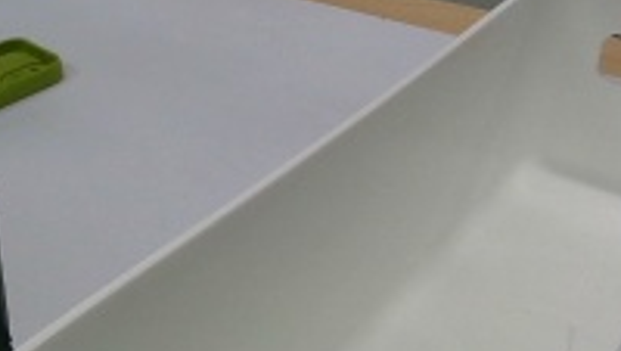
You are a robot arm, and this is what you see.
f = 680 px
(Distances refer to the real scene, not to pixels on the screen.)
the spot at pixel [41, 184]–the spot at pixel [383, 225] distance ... 202 mm
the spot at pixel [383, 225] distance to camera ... 240 mm
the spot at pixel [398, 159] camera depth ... 234 mm
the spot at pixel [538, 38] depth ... 290 mm
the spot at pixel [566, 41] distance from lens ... 293 mm
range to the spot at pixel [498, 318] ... 259 mm
